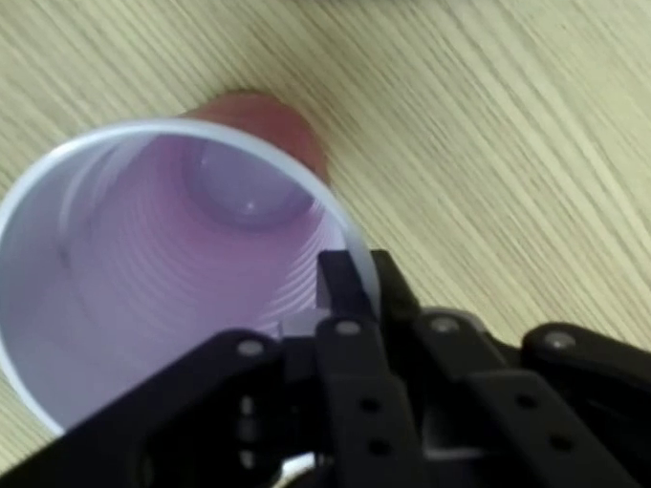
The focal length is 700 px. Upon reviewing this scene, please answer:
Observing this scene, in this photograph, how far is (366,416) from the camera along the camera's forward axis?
98 mm

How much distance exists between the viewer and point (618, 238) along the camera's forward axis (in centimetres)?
26.8

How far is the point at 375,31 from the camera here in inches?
9.56

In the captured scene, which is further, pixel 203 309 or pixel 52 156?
pixel 203 309

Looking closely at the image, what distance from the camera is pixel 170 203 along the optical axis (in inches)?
9.32

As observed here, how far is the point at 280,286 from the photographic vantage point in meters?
0.23

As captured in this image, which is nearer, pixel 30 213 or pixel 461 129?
pixel 30 213

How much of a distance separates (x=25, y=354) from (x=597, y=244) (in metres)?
0.20

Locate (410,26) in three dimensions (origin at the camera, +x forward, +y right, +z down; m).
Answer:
(0.242, 0.028, -0.074)

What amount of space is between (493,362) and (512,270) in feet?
0.52

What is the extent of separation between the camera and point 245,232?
0.26 meters

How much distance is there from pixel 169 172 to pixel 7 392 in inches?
5.85

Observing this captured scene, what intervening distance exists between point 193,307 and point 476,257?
11.4cm

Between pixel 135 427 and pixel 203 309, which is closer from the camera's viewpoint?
pixel 135 427

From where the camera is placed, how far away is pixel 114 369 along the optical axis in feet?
0.59

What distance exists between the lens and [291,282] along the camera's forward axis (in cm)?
22.8

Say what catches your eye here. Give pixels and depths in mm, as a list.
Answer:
- cup (147,268): 213 mm

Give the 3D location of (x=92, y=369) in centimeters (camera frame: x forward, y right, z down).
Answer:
(17.6, -6.0, 3.3)
